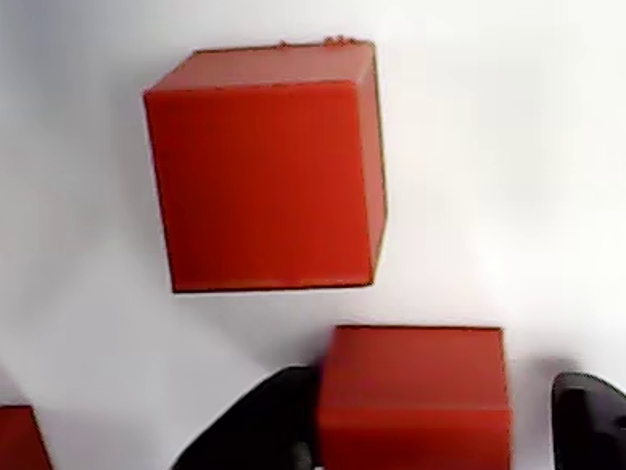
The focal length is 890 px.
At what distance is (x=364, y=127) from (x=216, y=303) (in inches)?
1.40

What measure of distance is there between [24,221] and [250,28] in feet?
0.129

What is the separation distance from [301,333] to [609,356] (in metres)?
0.037

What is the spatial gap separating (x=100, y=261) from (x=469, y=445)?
5.1 centimetres

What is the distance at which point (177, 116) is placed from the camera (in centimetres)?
8.0

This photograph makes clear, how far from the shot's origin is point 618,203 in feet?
0.308

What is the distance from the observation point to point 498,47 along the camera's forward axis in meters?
0.091

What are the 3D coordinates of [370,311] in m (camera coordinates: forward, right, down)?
(0.103, 0.007, 0.009)

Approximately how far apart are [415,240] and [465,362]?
0.015 m

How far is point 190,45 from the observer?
0.318 feet

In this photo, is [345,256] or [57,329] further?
[57,329]

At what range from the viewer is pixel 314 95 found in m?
0.077

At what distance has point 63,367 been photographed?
0.114 metres

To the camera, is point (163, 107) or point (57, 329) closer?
point (163, 107)

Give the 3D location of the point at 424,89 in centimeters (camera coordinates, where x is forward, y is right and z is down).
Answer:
(9.4, 1.2, -1.6)

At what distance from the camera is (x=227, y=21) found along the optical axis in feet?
0.313

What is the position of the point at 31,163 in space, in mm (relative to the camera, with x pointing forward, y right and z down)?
(106, -36, -9)

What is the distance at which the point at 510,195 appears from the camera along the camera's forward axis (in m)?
0.096

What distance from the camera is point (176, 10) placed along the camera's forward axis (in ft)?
0.315

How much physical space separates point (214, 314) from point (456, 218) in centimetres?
3.2
